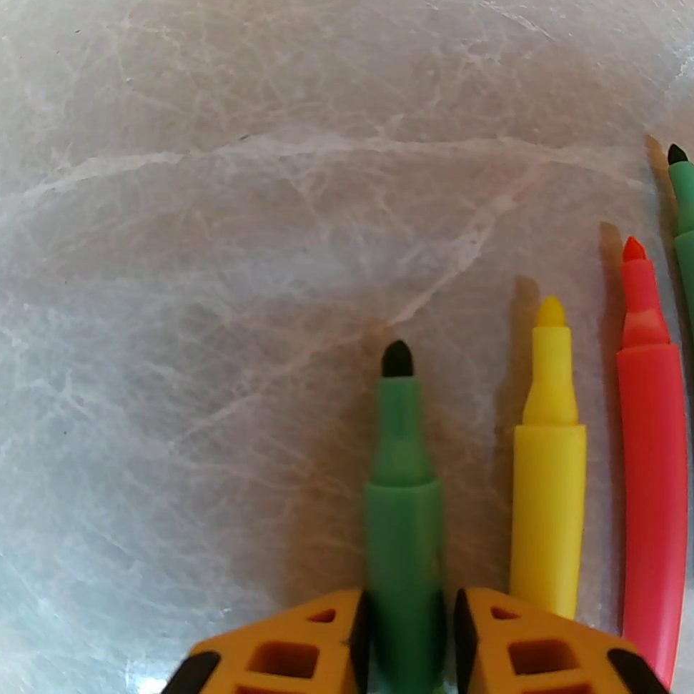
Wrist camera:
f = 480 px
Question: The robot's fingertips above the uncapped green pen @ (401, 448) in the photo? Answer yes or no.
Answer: no

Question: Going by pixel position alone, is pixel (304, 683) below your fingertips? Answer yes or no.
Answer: yes

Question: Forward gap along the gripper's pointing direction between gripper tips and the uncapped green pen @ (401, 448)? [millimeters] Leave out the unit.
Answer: 12

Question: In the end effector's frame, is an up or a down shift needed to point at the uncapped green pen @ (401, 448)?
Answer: up

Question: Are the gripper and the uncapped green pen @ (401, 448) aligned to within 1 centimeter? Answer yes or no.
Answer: no

